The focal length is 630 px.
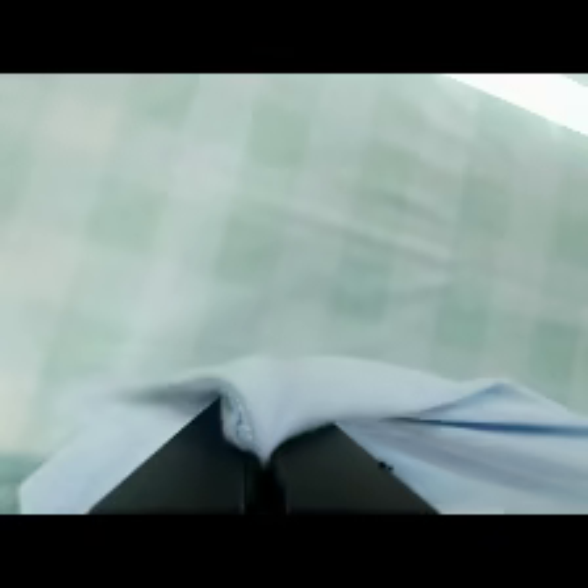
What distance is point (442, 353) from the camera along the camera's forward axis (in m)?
0.428

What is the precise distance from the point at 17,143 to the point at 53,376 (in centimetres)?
13.7

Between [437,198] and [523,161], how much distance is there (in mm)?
79

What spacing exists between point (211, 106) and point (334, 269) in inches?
5.13

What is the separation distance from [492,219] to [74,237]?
0.283 m

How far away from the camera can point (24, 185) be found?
0.364 metres

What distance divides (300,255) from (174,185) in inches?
3.58

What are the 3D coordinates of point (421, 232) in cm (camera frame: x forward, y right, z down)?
(43.2, 10.1, -4.9)

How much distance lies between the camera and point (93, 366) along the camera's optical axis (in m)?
0.362

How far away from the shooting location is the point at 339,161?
0.422 meters

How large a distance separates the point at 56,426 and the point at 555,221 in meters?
0.368

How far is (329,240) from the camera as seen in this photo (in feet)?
1.355

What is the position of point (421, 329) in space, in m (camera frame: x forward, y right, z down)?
(0.425, 0.099, 0.017)

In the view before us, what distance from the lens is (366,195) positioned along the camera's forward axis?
1.391 feet

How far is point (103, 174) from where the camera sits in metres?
0.377

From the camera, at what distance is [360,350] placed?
1.347 ft

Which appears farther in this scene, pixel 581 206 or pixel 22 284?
pixel 581 206

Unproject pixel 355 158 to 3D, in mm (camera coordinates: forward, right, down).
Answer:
(425, 55, -98)

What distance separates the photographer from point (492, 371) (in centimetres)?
43.6
